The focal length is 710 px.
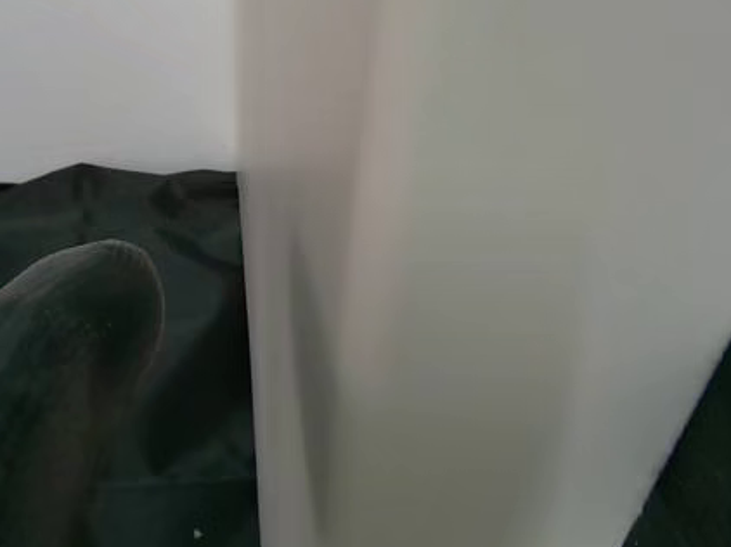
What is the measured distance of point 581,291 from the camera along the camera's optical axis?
6.4cm

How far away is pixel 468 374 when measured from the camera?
68 millimetres

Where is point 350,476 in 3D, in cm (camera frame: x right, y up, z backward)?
(-0.2, -2.1, -7.5)

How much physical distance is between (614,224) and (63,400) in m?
0.053

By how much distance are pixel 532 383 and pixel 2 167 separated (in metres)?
0.531

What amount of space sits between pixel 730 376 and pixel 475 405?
0.025 m

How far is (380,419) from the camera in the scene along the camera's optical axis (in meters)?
0.070

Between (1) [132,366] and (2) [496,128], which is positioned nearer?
(2) [496,128]

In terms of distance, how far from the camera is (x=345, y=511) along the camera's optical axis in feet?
0.258

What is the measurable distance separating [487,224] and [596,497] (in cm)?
3.6

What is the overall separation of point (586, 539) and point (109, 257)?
0.213 ft

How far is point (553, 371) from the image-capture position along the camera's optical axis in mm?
68

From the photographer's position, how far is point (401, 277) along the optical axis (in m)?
0.062

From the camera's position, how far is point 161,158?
1.780 ft

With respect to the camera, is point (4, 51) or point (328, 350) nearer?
point (328, 350)

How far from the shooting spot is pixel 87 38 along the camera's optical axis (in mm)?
473

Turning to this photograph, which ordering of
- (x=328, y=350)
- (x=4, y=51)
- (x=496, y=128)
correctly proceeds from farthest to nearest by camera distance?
(x=4, y=51) > (x=328, y=350) > (x=496, y=128)

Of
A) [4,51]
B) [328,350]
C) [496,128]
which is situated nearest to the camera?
[496,128]

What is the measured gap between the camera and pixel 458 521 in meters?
0.079

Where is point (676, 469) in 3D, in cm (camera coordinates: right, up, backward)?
(3.5, -2.2, -8.3)

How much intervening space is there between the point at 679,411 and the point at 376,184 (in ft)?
0.135

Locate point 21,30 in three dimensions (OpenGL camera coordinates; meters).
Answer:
(-0.237, 0.167, -0.456)

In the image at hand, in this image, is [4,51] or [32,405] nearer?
[32,405]
